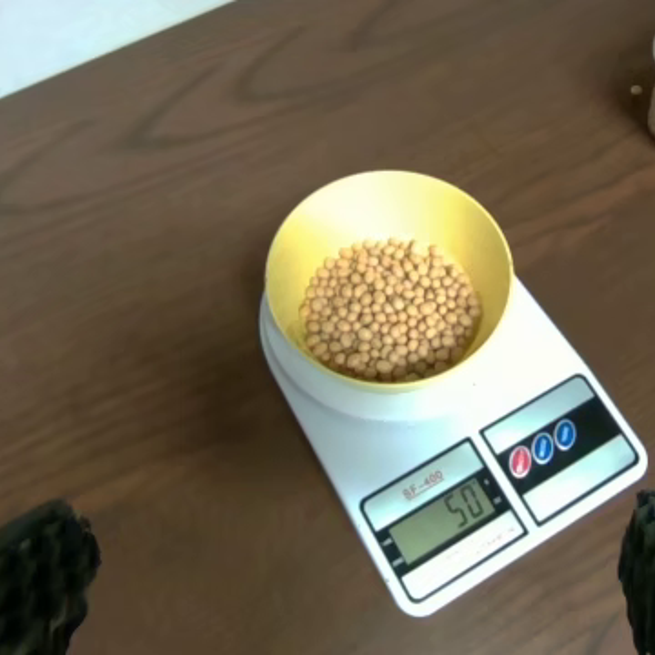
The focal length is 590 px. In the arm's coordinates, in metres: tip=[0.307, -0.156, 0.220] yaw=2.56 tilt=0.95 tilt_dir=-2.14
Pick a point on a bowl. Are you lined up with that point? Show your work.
Bowl: at (475, 237)
Going straight down, the gripper lands at: (367, 612)
Gap right in the picture ≈ 0.057 m
Gap up in the picture ≈ 0.172 m
Picture right, in the arm's axes = (cos(yaw), sin(yaw)) = (cos(2.56), sin(2.56)) = (-0.836, 0.549)
Picture up, in the arm's axes = (-sin(yaw), cos(yaw)) = (-0.549, -0.836)
Move = gap right × picture right + gap up × picture up = 0.057 × (-0.836, 0.549) + 0.172 × (-0.549, -0.836) = (-0.142, -0.112) m
New position = tip + move = (0.307, -0.156) + (-0.142, -0.112) = (0.165, -0.268) m
Distance to move = √((-0.142)² + (-0.112)²) = 0.181 m
Lined up (within 0.02 m)? 0.181 ≥ 0.02, so no
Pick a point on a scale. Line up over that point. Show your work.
Scale: at (403, 455)
Going straight down, the gripper lands at: (367, 612)
Gap right in the picture ≈ 0.018 m
Gap up in the picture ≈ 0.072 m
Picture right, in the arm's axes = (cos(yaw), sin(yaw)) = (cos(2.56), sin(2.56)) = (-0.836, 0.549)
Picture up, in the arm's axes = (-sin(yaw), cos(yaw)) = (-0.549, -0.836)
Move = gap right × picture right + gap up × picture up = 0.018 × (-0.836, 0.549) + 0.072 × (-0.549, -0.836) = (-0.055, -0.050) m
New position = tip + move = (0.307, -0.156) + (-0.055, -0.050) = (0.252, -0.206) m
Distance to move = √((-0.055)² + (-0.050)²) = 0.074 m
Lined up already (within 0.02 m)? 0.074 ≥ 0.02, so no
